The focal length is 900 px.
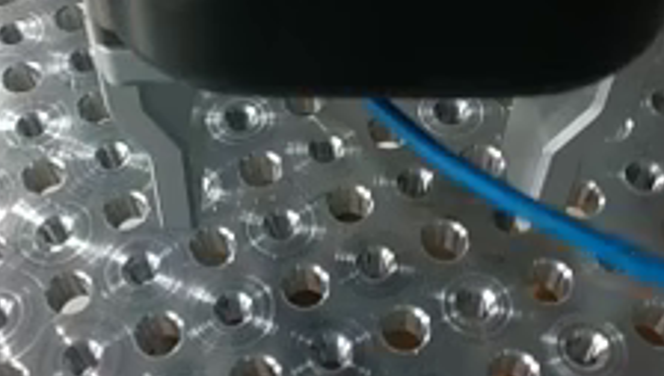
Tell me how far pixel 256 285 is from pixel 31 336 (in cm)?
4.2

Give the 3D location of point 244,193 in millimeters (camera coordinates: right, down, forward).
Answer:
(-18, 1, 181)

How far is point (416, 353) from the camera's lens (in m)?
0.162

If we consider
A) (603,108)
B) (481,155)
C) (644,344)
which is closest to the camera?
(603,108)

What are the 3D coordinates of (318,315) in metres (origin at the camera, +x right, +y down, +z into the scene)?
(-0.002, 0.023, 0.167)

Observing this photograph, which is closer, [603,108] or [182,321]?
[603,108]

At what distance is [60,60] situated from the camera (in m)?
0.201

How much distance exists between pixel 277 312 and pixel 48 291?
4.4 centimetres

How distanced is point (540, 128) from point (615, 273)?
0.035m

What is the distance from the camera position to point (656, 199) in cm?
17.8

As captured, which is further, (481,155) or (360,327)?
(481,155)

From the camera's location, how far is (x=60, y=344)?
0.539 feet

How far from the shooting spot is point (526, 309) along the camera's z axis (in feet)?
0.546

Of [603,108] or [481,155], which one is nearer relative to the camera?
[603,108]

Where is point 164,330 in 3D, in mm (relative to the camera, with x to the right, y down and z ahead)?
(-31, 26, 167)

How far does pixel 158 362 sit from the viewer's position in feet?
0.532

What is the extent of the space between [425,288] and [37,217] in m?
0.078

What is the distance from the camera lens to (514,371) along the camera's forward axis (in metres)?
0.162

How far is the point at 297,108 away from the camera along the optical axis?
0.632ft

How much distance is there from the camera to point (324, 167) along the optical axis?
18.4 cm

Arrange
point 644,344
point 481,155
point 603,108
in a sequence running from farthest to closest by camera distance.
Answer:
point 481,155, point 644,344, point 603,108

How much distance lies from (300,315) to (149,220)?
3.7 cm

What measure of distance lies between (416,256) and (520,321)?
2.2 centimetres
